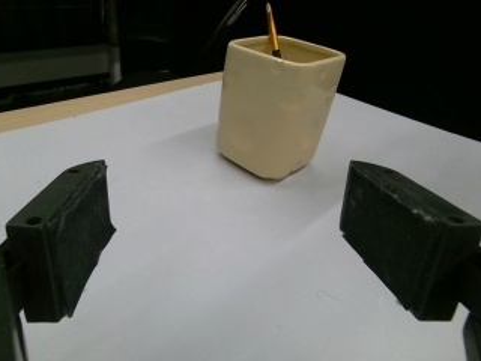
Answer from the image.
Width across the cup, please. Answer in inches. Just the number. 3.9
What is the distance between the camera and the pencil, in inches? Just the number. 12.0
